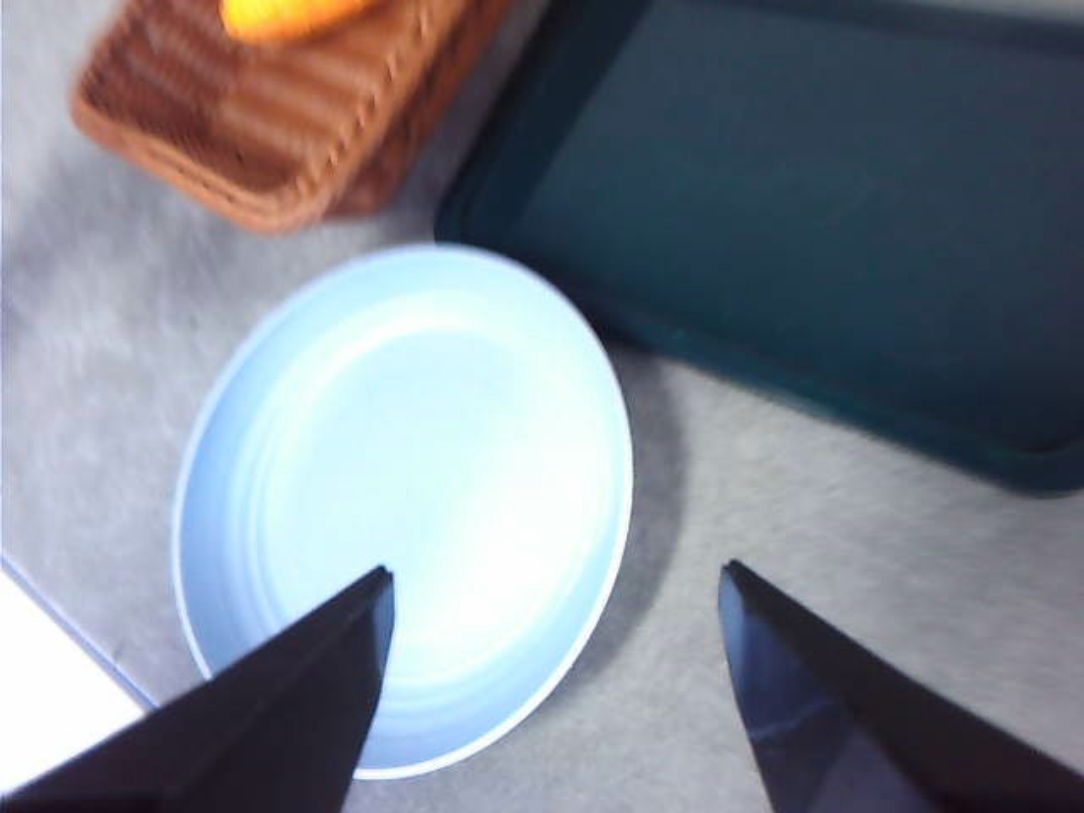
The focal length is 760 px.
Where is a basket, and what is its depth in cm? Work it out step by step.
Location: (280, 102)
Edges: (73, 116), (441, 116)
Span in the image = 441 - 73 = 368 px
Real span: about 17.4 cm
Distance from the camera = focal length * real span / span in the image = 760 * 17.4 / 368 = 35.9 cm
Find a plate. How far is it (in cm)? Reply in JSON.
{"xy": [409, 498], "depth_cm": 31.0}
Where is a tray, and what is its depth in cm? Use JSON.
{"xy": [813, 204], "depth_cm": 27.9}
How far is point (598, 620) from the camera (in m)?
0.27
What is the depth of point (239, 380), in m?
0.34
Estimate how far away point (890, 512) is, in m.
0.24
